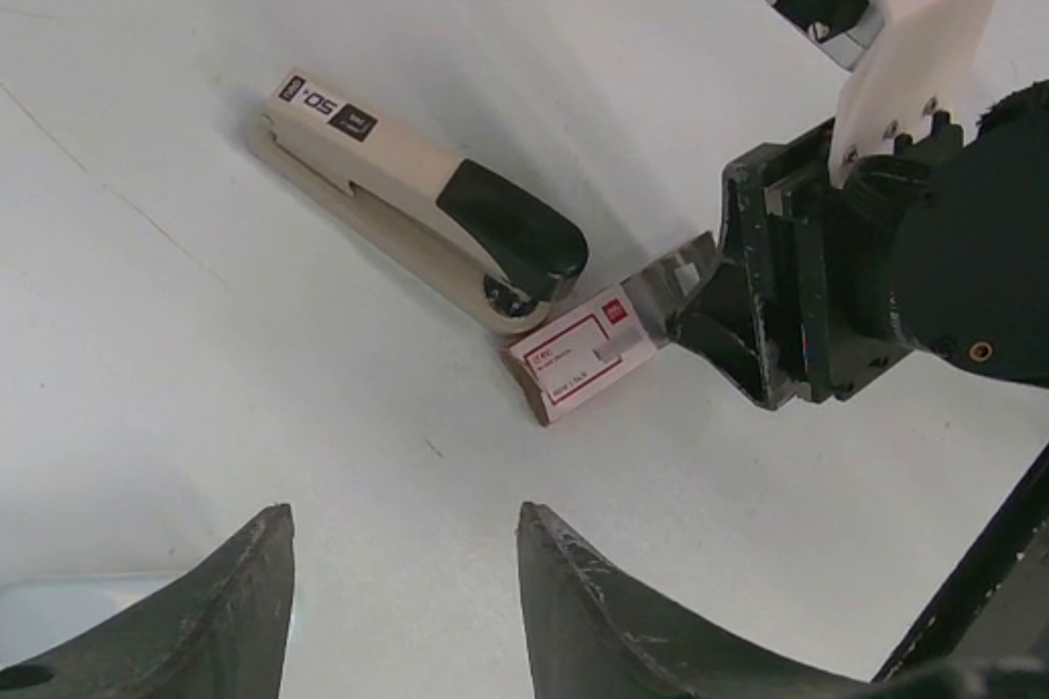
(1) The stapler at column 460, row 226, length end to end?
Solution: 0.146 metres.
